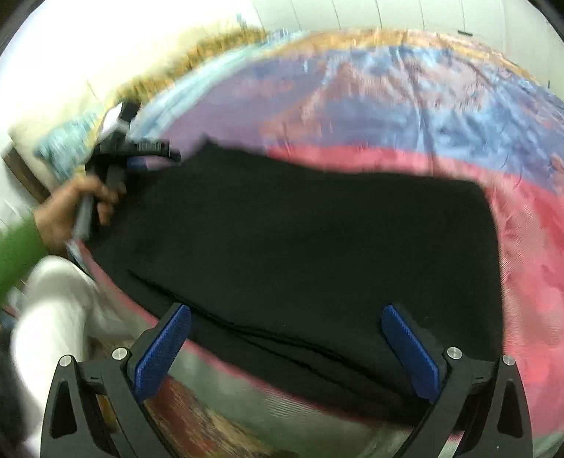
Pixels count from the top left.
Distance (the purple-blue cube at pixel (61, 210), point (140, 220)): Not in this picture.
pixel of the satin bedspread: (410, 107)
